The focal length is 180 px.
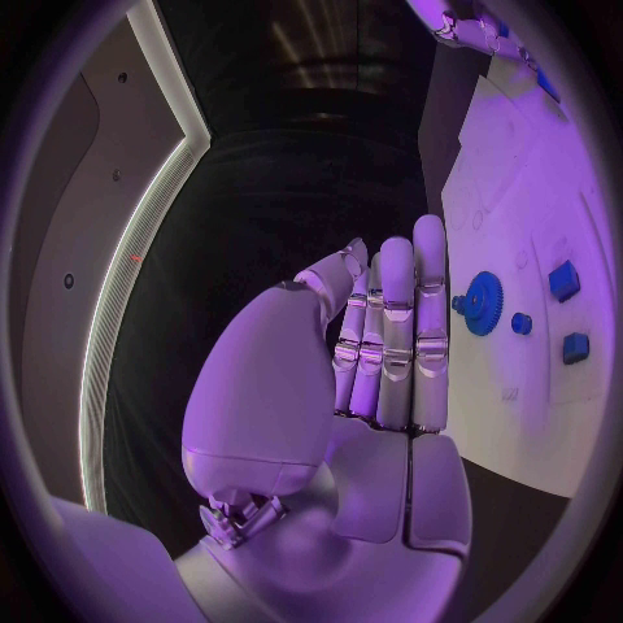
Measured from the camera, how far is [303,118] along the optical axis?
3.180ft

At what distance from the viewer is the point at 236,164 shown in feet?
3.14

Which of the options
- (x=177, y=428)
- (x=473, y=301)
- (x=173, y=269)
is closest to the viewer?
(x=473, y=301)

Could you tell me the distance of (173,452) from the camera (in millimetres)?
551

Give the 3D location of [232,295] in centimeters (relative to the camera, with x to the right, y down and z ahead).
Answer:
(-34.3, -5.8, 70.4)

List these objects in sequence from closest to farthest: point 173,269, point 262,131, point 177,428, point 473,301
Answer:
point 473,301 → point 177,428 → point 173,269 → point 262,131

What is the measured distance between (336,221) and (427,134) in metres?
0.45

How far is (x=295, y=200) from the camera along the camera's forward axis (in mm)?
779

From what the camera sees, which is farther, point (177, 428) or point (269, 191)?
point (269, 191)

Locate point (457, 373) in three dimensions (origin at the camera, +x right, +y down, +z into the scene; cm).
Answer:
(19.6, 6.7, 19.1)

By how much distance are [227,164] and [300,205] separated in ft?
2.35

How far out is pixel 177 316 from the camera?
73.1 cm

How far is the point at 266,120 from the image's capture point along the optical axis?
1013 mm

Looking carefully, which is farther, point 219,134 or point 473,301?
point 219,134

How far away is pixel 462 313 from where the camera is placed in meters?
0.18

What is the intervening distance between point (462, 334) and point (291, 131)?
4.309 ft

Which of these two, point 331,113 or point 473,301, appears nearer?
point 473,301

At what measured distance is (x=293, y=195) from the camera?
0.79m

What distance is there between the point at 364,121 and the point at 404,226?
2.472 feet

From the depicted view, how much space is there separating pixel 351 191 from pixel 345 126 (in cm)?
53.2

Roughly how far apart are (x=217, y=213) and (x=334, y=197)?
0.65 m

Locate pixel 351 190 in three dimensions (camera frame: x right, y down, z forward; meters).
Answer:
(0.173, -0.461, 0.751)

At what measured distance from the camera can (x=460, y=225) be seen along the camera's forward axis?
0.696 feet
